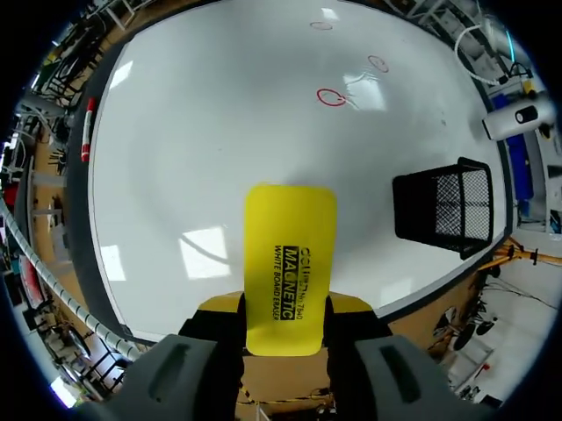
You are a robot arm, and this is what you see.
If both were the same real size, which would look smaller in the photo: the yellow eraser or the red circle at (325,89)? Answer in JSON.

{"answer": "the red circle"}

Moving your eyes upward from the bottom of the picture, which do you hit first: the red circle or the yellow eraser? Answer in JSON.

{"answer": "the yellow eraser"}

